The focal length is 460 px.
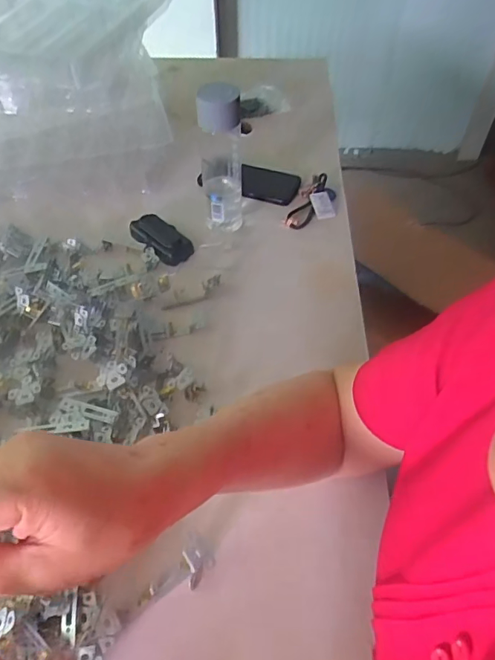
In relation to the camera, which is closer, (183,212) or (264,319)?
(264,319)

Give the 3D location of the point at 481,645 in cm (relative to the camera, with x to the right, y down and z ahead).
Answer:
(12.6, 17.0, 24.9)

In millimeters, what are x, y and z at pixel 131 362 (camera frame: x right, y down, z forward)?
(-130, 36, 518)

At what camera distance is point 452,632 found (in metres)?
0.27

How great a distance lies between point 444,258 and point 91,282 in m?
0.84

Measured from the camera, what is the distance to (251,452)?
12.83 inches

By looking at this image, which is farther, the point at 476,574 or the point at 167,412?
the point at 167,412

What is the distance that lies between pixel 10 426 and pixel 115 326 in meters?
0.16

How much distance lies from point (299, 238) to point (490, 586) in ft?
1.77

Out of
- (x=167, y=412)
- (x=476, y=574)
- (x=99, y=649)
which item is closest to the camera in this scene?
(x=476, y=574)

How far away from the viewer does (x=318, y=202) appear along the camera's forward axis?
74.9cm

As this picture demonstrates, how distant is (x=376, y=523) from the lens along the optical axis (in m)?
0.44

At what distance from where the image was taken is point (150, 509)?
0.797 ft

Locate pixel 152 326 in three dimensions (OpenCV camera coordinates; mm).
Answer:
(-119, -4, 580)

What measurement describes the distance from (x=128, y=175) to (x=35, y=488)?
65.9cm

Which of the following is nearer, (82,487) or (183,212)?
(82,487)

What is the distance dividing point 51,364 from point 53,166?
0.36 meters

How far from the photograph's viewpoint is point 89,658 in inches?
14.60

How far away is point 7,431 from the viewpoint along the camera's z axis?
51.5 centimetres

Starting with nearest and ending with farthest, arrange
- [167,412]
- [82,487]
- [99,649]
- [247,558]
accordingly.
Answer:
[82,487]
[99,649]
[247,558]
[167,412]

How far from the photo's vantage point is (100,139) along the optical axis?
78.6 cm

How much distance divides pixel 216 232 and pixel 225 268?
0.10 m

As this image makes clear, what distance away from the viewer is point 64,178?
747 millimetres
